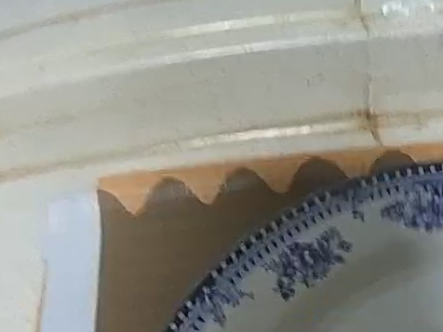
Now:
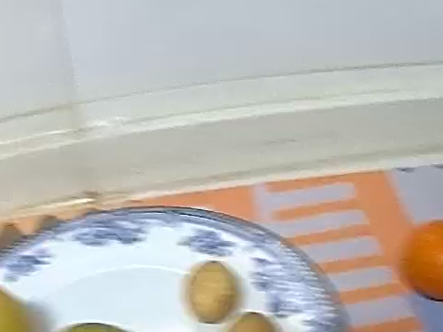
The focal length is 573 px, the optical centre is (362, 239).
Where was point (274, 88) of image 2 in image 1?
out of view
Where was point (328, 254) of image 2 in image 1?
out of view
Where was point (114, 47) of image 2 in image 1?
out of view
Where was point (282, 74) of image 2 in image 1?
out of view
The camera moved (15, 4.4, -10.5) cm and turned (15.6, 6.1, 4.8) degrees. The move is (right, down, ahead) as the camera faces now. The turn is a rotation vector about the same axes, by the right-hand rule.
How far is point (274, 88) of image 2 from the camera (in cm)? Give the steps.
Match in image 1: out of view, so can't triangulate
Depth: about 35.7 cm
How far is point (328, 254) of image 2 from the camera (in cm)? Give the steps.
Match in image 1: out of view, so can't triangulate
Depth: about 30.5 cm
